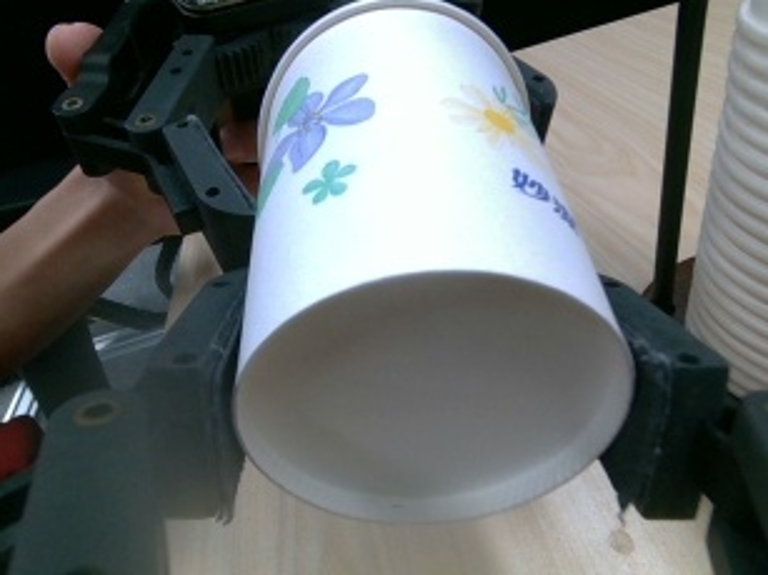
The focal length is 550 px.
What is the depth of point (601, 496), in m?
0.156
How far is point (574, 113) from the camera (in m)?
0.352
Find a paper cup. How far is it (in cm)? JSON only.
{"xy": [434, 393], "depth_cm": 6.4}
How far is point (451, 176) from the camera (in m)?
0.063
